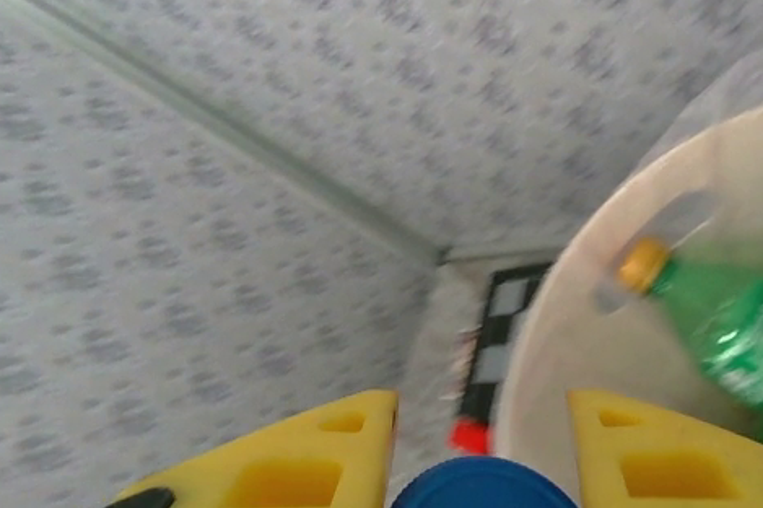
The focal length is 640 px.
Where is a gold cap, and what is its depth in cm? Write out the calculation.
Position in the image: (645, 261)
Opposite edges: (628, 288), (658, 240)
Span in the image = √((658 − 628)² + (288 − 240)²) = 57 px
Physical span ≈ 3.0 cm
Distance from the camera = focal length × physical span / span in the image = 640 × 3.0 / 57 = 33.7 cm
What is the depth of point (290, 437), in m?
0.07
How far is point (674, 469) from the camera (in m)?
0.07
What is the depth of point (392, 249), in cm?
97.5
